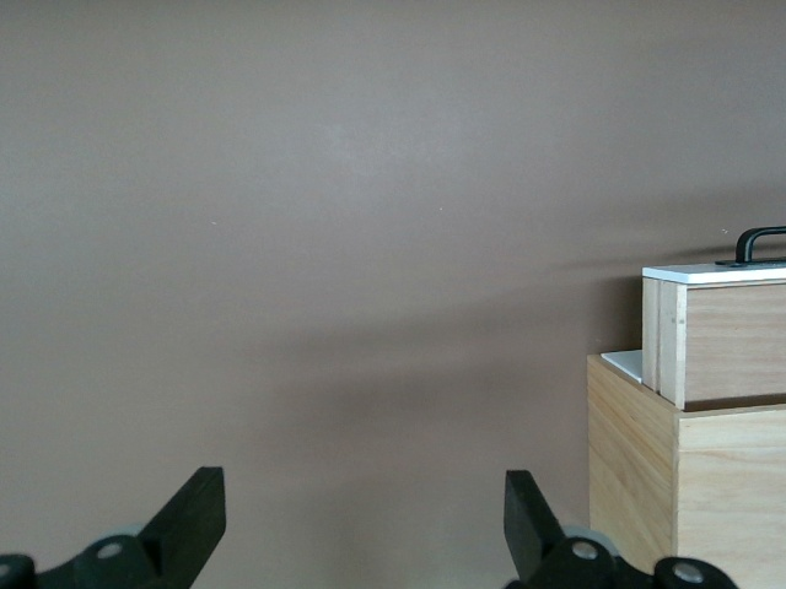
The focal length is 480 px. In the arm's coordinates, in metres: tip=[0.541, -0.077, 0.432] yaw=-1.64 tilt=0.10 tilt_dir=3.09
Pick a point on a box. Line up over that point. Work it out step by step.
Box: pixel (714, 319)
Where the gripper would land: (387, 282)
Offset right in the picture: about 0.300 m
Offset up in the picture: about -0.012 m
Picture right, in the arm's axes = (cos(yaw), sin(yaw)) = (cos(-1.64), sin(-1.64)) = (-0.069, -0.998)
Picture up, in the arm's axes = (-sin(yaw), cos(yaw)) = (0.998, -0.069)
Move = offset right * picture right + offset up * picture up = 0.300 * (-0.069, -0.998) + (-0.012) * (0.998, -0.069) = (-0.033, -0.299) m
Goal = tip + move = (0.541, -0.077) + (-0.033, -0.299) = (0.508, -0.376) m
Length of the move = sqrt((-0.033)^2 + (-0.299)^2) = 0.301 m
Lined up before the move (within 0.02 m)? 0.301 >= 0.02, so no
